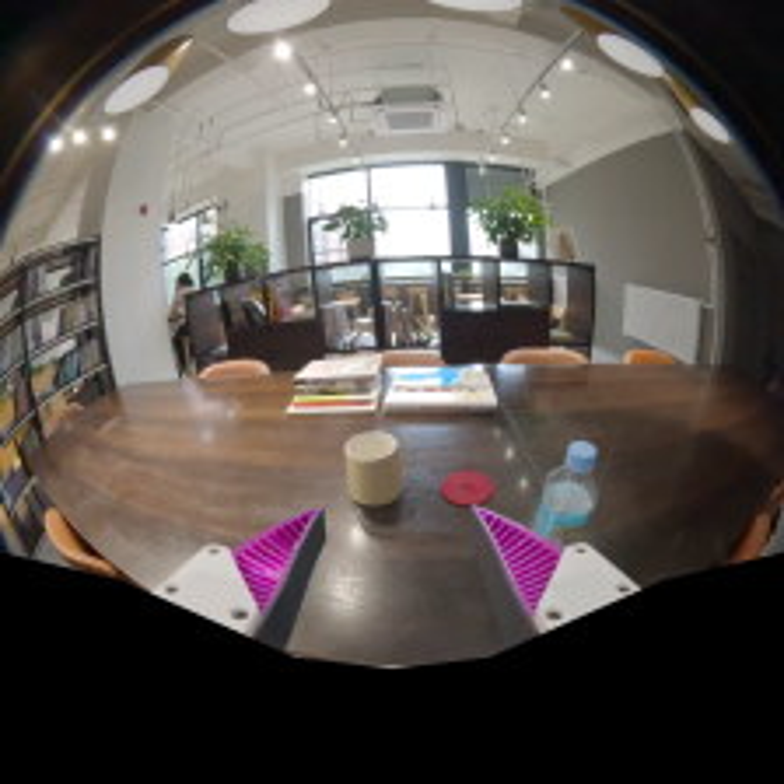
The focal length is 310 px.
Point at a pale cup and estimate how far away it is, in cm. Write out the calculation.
Location: (372, 470)
Endpoints: (348, 469), (400, 469)
Span in the image = 400 - 348 = 52 px
True span: about 7.7 cm
Depth = focal length * true span / span in the image = 310 * 7.7 / 52 = 45.9 cm
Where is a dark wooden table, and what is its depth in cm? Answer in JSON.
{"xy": [211, 456], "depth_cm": 60.0}
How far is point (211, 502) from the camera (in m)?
0.456
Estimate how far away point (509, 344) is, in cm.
185.8
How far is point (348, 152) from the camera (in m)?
4.527
